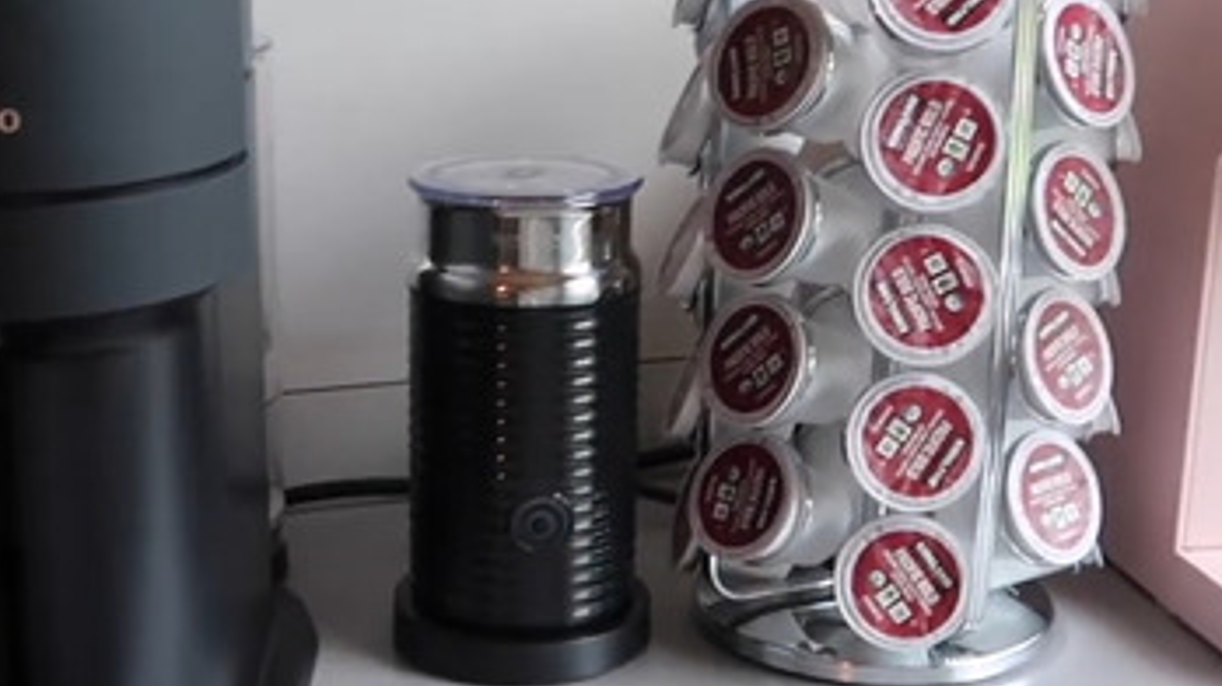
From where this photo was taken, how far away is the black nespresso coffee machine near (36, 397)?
That's 82.0 centimetres.
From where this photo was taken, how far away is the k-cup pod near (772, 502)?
That's 101.3 centimetres.
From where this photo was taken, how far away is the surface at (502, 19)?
That's 118.7 centimetres.
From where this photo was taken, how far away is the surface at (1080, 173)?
That's 99.4 centimetres.
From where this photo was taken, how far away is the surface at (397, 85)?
That's 118.3 centimetres.
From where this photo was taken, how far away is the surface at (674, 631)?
That's 106.3 centimetres.
